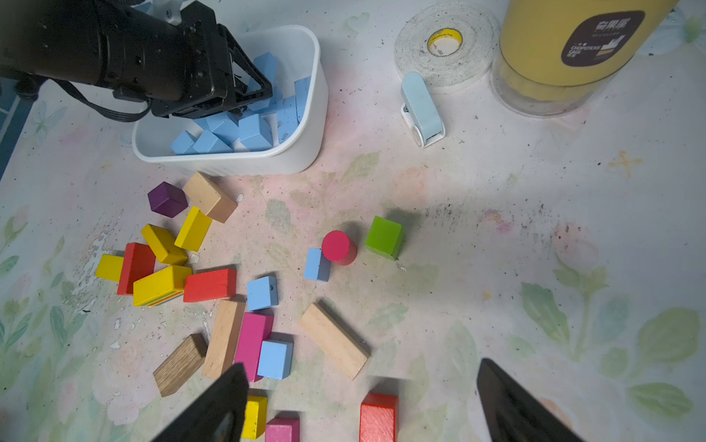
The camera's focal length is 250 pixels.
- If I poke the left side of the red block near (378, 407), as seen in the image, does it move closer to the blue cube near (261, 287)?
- no
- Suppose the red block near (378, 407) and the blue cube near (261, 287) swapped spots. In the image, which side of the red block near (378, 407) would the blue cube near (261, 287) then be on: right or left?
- right
